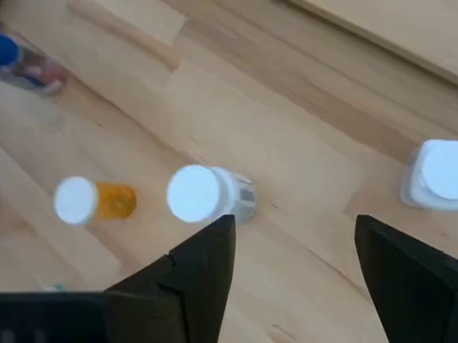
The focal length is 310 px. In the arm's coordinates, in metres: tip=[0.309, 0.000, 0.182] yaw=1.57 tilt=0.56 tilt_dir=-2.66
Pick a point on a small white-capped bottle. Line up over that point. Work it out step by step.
Small white-capped bottle: at (447, 175)
Spot straight below the gripper: (338, 218)
Error right in the image: about 0.076 m
Error up in the image: about 0.029 m
Image right, in the arm's axes = (cos(yaw), sin(yaw)) = (cos(1.57), sin(1.57)) = (0.001, 1.000)
Image up, in the arm's axes = (-sin(yaw), cos(yaw)) = (-1.000, 0.001)
Move = error right * image right + error up * image up = 0.076 * (0.001, 1.000) + 0.029 * (-1.000, 0.001) = (-0.029, 0.076) m
New position = tip + move = (0.309, 0.000) + (-0.029, 0.076) = (0.280, 0.076) m
Length of the move = sqrt((-0.029)^2 + 0.076^2) = 0.081 m
Already lined up (within 0.02 m)? 0.081 >= 0.02, so no
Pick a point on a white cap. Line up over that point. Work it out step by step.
White cap: at (75, 200)
Spot straight below the gripper: (338, 218)
Error right in the image: about -0.236 m
Error up in the image: about 0.017 m
Image right, in the arm's axes = (cos(yaw), sin(yaw)) = (cos(1.57), sin(1.57)) = (0.001, 1.000)
Image up, in the arm's axes = (-sin(yaw), cos(yaw)) = (-1.000, 0.001)
Move = error right * image right + error up * image up = -0.236 * (0.001, 1.000) + 0.017 * (-1.000, 0.001) = (-0.017, -0.236) m
New position = tip + move = (0.309, 0.000) + (-0.017, -0.236) = (0.292, -0.236) m
Length of the move = sqrt((-0.017)^2 + (-0.236)^2) = 0.237 m
Already lined up (within 0.02 m)? 0.237 >= 0.02, so no
